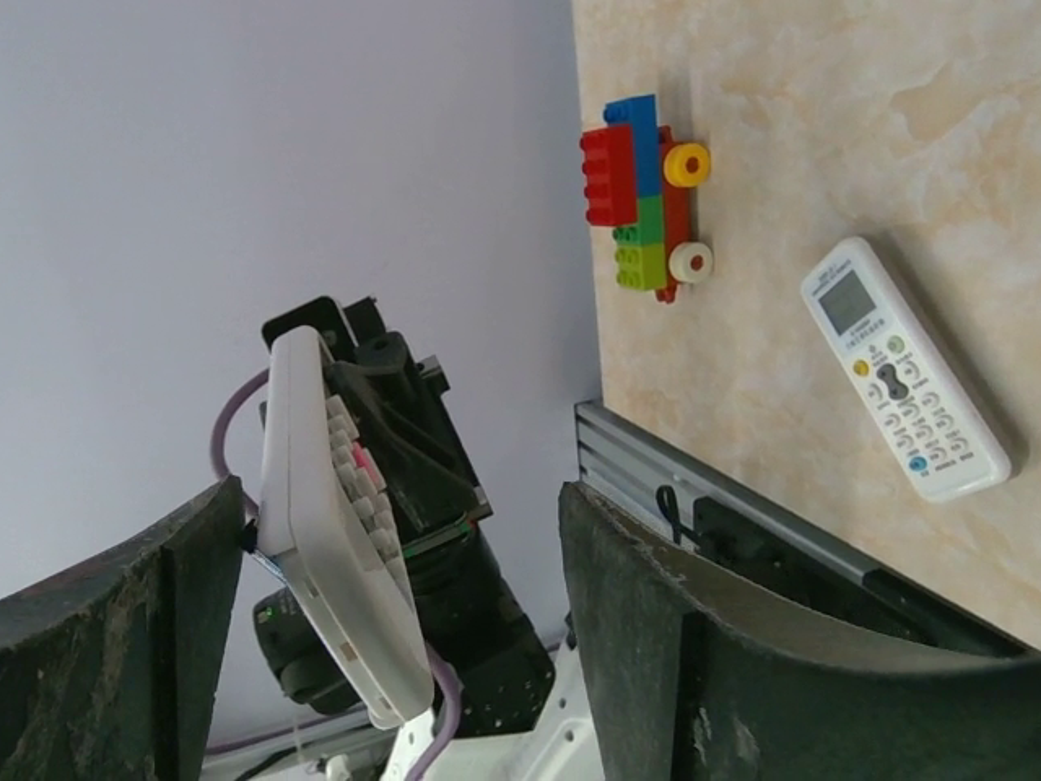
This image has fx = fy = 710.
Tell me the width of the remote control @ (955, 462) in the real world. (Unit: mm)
42 millimeters.
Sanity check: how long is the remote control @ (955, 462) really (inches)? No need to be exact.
5 inches.
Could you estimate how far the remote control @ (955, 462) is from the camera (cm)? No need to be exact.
32 centimeters.
